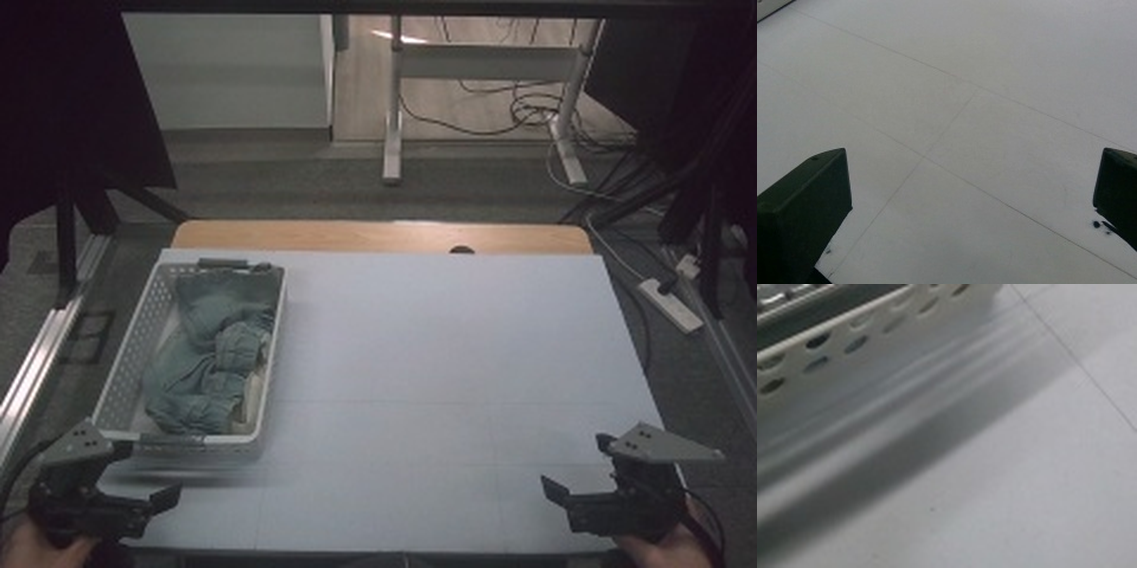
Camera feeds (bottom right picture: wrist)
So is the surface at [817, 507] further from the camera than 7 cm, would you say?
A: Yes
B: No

A

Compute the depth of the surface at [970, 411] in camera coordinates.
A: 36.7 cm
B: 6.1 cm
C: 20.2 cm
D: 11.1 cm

C

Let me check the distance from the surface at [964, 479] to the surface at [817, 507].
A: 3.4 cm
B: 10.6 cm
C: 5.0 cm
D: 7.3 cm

C

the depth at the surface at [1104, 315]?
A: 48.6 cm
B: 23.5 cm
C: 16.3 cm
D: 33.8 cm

B

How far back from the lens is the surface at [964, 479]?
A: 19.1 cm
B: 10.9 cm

A

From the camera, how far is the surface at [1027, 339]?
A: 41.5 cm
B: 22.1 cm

B

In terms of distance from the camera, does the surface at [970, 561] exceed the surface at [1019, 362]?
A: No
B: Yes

A

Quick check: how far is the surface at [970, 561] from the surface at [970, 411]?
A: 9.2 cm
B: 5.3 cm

B

